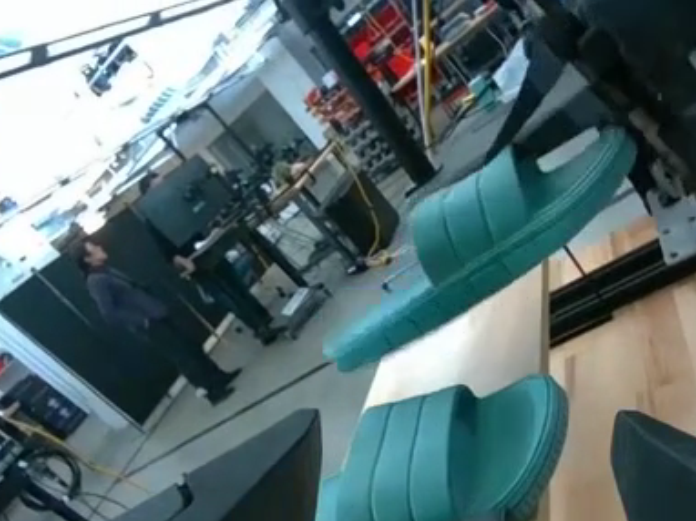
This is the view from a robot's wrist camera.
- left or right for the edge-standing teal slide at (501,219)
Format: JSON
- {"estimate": "right"}
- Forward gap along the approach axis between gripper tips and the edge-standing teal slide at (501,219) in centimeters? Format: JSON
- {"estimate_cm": 23.2}
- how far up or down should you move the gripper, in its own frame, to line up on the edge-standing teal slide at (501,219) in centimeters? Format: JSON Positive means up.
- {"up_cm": 0.2}
